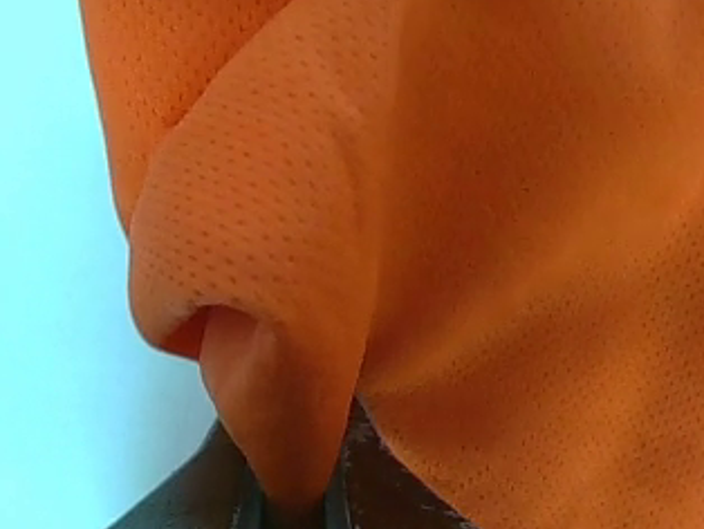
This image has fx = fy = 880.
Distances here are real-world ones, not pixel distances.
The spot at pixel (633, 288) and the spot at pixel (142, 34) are 8 cm apart.
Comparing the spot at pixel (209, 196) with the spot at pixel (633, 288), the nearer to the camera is the spot at pixel (209, 196).
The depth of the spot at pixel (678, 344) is 14 cm.
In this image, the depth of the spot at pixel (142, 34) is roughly 13 cm.
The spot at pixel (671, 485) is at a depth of 15 cm.
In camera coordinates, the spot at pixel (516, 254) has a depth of 14 cm.
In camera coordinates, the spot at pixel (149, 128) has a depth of 13 cm.
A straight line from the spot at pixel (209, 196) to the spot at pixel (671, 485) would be 9 cm long.
